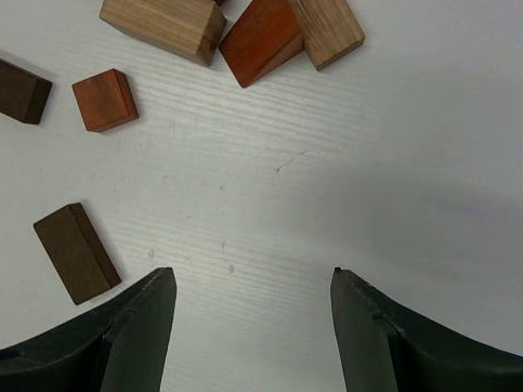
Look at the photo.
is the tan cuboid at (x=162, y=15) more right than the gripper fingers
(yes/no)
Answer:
no
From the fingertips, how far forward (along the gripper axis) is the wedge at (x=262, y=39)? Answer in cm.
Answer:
13.5 cm
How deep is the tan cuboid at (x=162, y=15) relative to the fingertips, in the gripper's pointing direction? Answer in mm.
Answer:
144 mm
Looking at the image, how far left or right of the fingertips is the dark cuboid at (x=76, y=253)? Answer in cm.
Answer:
left 11.0 cm
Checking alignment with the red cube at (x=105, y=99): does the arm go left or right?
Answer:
left
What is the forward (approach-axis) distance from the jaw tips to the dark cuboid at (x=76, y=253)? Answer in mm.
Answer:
76 mm
